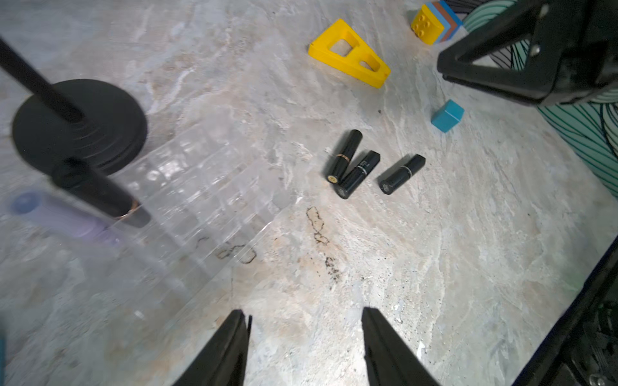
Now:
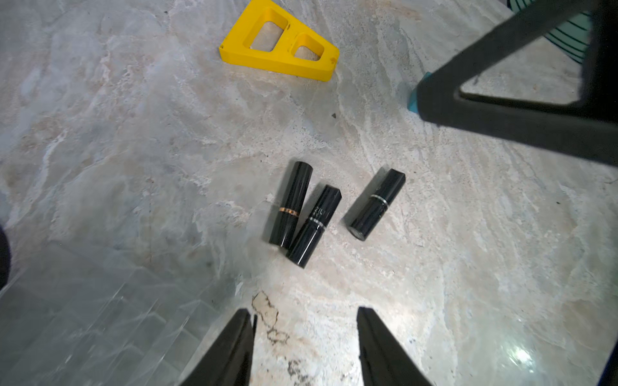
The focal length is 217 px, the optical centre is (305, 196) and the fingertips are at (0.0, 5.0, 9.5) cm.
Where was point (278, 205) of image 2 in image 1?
[333, 155]
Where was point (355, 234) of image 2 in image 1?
[384, 189]
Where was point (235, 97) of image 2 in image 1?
[313, 79]
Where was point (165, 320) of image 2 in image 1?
[246, 205]
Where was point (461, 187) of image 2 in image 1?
[462, 183]
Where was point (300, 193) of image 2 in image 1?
[353, 149]
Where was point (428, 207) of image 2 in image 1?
[436, 189]
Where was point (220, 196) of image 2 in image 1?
[294, 138]
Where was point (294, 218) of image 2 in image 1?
[346, 164]
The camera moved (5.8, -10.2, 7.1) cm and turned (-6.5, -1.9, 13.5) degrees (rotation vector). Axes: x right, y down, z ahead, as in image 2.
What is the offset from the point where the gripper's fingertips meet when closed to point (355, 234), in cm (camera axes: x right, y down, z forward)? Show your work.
Match in image 1: (384, 189)
Lens distortion: small
With the camera's turn undone = (384, 189) rotated by (6.5, 1.9, -13.5) degrees = (387, 144)
Disparity in y = 144 - 234 = -90 px
Pixels from centre = 144 - 196 = -52 px
Depth = (focal length * move down - pixels from centre * move ahead) / disparity = (217 * (-10.2) - (-52) * 7.1) / (-90) = (-2213.4 - (-369.2)) / (-90) = -1844.2 / (-90) = 20.5 cm
Right of the camera ≈ 4.7 cm
Down from the camera ≈ 3.4 cm
From the fingertips = (right, down, depth) - fingertips = (4.7, 3.4, 20.5) - (0.0, 5.0, 9.5) = (4.7, -1.6, 11.0) cm
Between the fingers? no
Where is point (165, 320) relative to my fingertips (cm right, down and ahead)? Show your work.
Match in image 1: (246, 205)
Lens distortion: small
With the camera's turn undone = (246, 205) rotated by (6.5, 1.9, -13.5) degrees = (255, 193)
Disparity in y = 193 - 320 = -127 px
Pixels from centre = 193 - 196 = -3 px
Depth = (focal length * move down - pixels from centre * move ahead) / disparity = (217 * (-10.2) - (-3) * 7.1) / (-127) = (-2213.4 - (-21.3)) / (-127) = -2192.1 / (-127) = 17.3 cm
Right of the camera ≈ -11.2 cm
Down from the camera ≈ 9.3 cm
From the fingertips = (right, down, depth) - fingertips = (-11.2, 9.3, 17.3) - (0.0, 5.0, 9.5) = (-11.2, 4.3, 7.8) cm
Between the fingers? no
